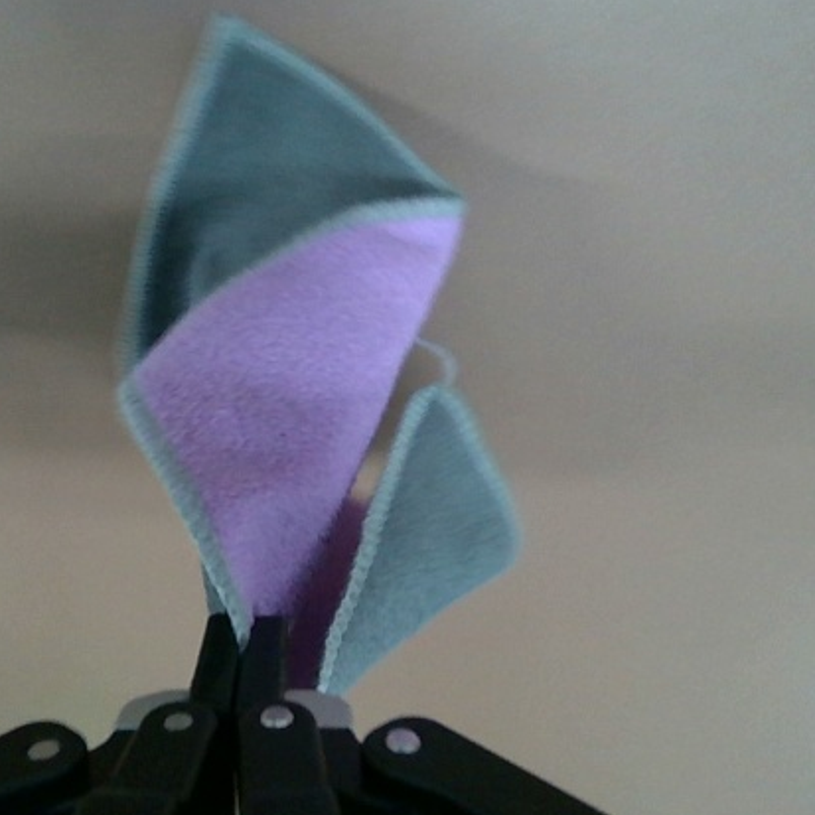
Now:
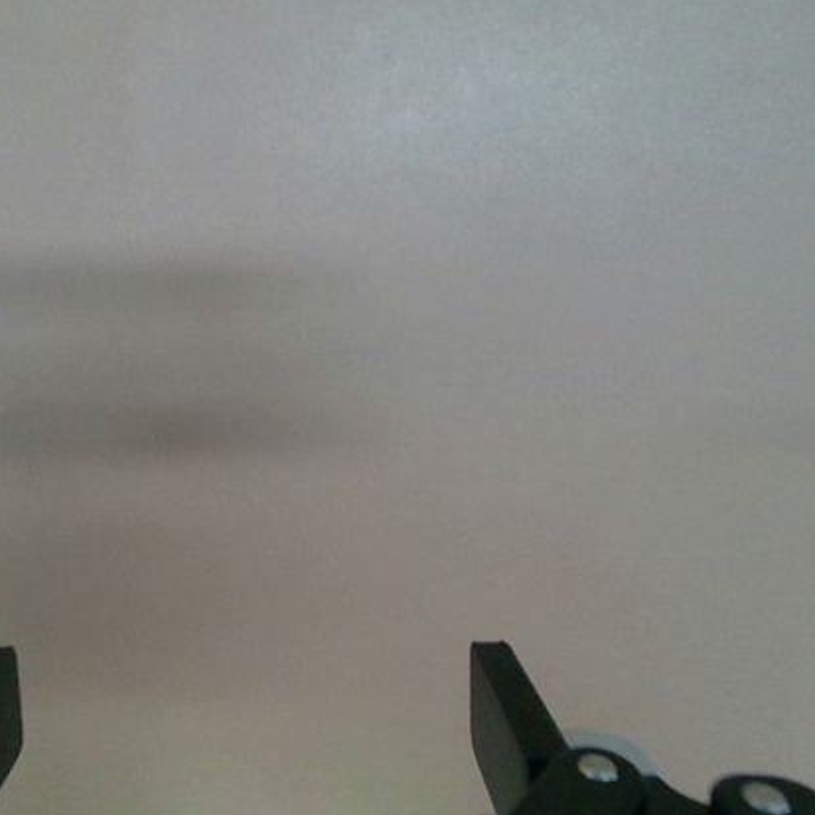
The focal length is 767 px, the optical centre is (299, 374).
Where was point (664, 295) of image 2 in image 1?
[723, 285]
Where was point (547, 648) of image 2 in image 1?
[471, 693]
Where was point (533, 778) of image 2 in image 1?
on the gripper
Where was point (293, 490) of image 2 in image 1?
[140, 496]
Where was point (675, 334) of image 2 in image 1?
[727, 344]
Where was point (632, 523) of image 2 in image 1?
[607, 576]
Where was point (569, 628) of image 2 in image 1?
[502, 676]
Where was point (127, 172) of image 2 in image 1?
out of view
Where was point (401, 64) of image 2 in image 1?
out of view
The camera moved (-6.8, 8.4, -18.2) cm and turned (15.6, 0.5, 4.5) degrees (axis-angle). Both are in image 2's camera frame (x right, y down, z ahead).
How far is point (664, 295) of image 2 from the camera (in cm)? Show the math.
In image 1: (723, 285)
Lens distortion: small
Without the rotation = (723, 285) rotated by (-15.6, -0.5, -4.5) degrees = (714, 462)
Disparity in y = 462 - 295 = 167 px
Pixels from centre = 462 - 374 = 88 px
Depth = (focal length * move down - pixels from centre * move ahead) / disparity = (767 * 8.4 - 88 * (-18.2)) / 167 = (6442.8 - (-1601.6)) / 167 = 8044.4 / 167 = 48.2 cm
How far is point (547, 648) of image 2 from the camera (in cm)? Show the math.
In image 1: (471, 693)
Lens distortion: small
Without the rotation = (471, 693) rotated by (-15.6, -0.5, -4.5) degrees = (530, 958)
Disparity in y = 958 - 648 = 310 px
Pixels from centre = 958 - 374 = 584 px
Depth = (focal length * move down - pixels from centre * move ahead) / disparity = (767 * 8.4 - 584 * (-18.2)) / 310 = (6442.8 - (-10628.8)) / 310 = 17071.6 / 310 = 55.1 cm
